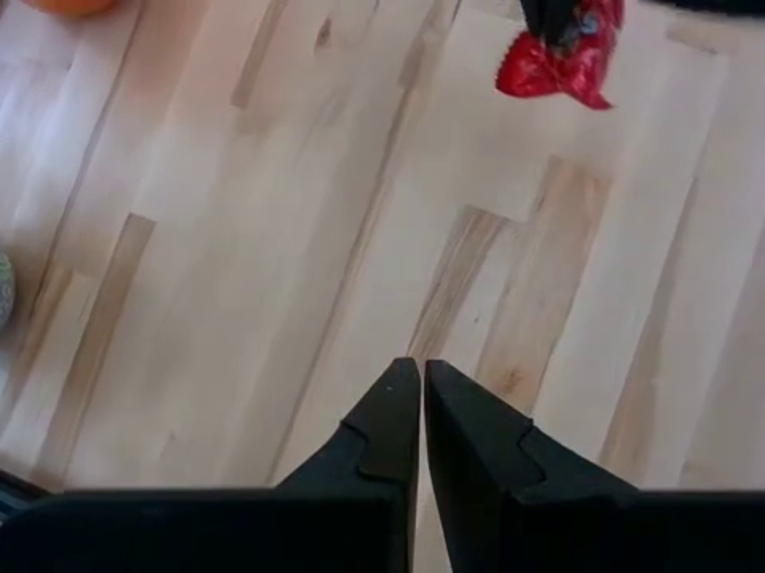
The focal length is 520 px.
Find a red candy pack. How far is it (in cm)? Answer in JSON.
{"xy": [545, 70], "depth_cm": 25.8}
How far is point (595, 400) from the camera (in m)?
0.315
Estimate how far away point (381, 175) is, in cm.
34.5
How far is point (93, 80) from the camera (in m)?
0.380
